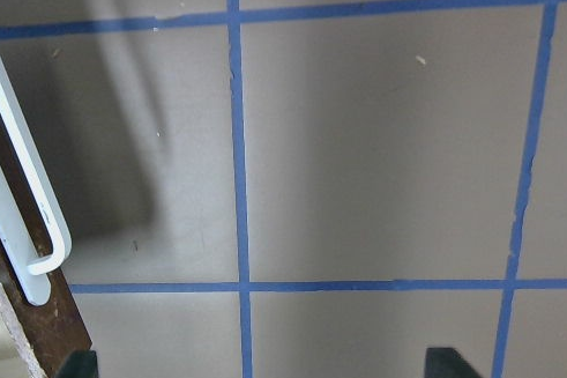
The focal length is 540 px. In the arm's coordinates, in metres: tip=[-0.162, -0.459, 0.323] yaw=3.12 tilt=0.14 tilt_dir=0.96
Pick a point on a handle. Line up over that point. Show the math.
Handle: at (21, 136)
Spot straight below the gripper: (273, 151)
Offset right in the image ≈ -0.144 m
Offset up in the image ≈ 0.040 m
Image right, in the arm's axes = (cos(yaw), sin(yaw)) = (cos(3.12), sin(3.12)) = (-1.000, 0.022)
Image up, in the arm's axes = (-sin(yaw), cos(yaw)) = (-0.022, -1.000)
Move = offset right × image right + offset up × image up = -0.144 × (-1.000, 0.022) + 0.040 × (-0.022, -1.000) = (0.143, -0.043) m
Target = tip + move = (-0.162, -0.459) + (0.143, -0.043) = (-0.019, -0.502) m
Length of the move = √(0.143² + (-0.043)²) = 0.149 m
Lined up already (within 0.02 m)? 0.149 ≥ 0.02, so no
